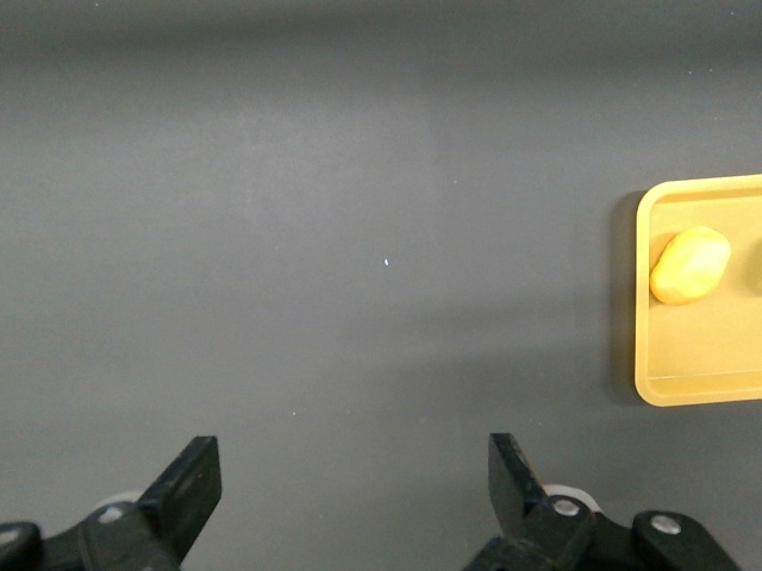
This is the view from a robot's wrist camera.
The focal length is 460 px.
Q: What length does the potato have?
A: 4 in
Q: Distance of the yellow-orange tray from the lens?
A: 22 in
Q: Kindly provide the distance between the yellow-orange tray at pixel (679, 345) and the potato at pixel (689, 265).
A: 5 in
